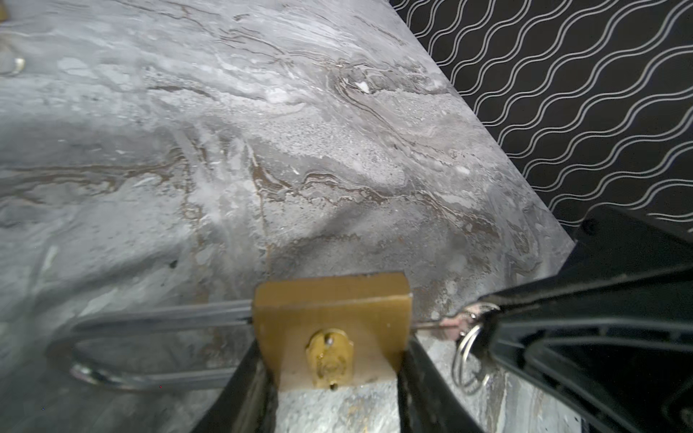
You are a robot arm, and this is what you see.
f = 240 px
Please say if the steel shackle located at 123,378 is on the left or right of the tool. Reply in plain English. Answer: To center on the steel shackle located at 123,378, the arm must translate left.
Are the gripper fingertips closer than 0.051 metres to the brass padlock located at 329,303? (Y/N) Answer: Y
